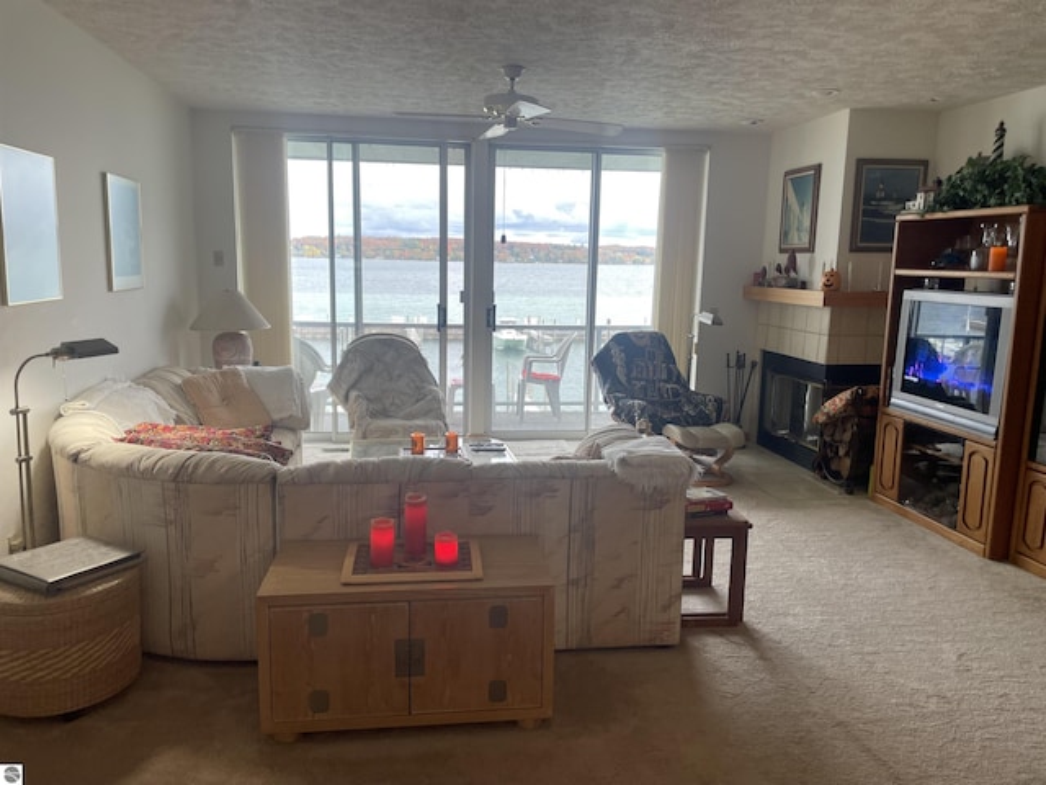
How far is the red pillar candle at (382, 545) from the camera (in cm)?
244.3
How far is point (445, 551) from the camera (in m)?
2.47
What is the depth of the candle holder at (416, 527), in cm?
249.2
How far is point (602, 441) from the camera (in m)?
3.09
